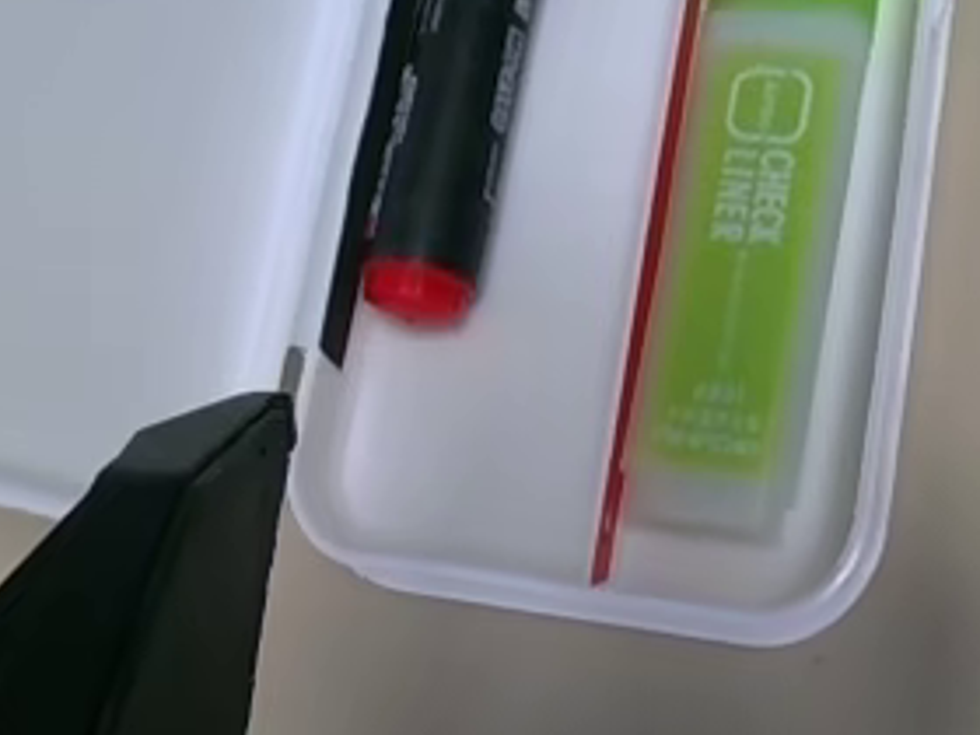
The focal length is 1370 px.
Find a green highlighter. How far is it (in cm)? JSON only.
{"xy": [785, 36], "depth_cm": 20.6}
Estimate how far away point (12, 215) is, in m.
0.18
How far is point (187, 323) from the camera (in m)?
0.20
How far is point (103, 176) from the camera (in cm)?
19.1
